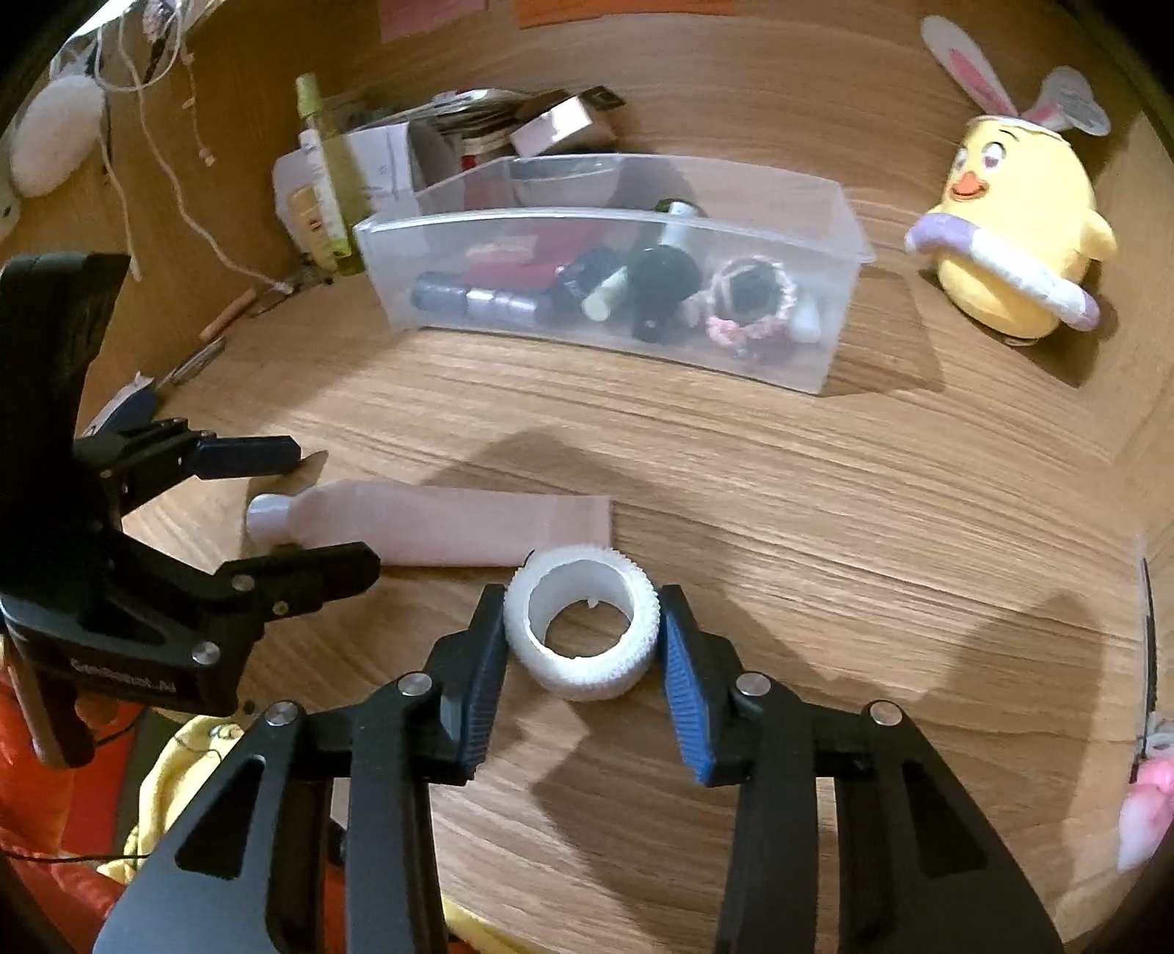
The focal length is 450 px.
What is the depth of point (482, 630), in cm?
9.6
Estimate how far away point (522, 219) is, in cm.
17.2
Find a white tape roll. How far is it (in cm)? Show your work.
Pixel: (560, 577)
Endpoints: (505, 623), (658, 623)
Size in pixels = 658 - 505 = 153 px
Real size ≈ 3.6 cm
Depth = focal length × real size / size in pixels = 450 × 3.6 / 153 = 10.6 cm
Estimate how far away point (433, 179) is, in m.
0.300
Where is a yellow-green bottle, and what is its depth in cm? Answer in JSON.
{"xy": [340, 197], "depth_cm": 30.3}
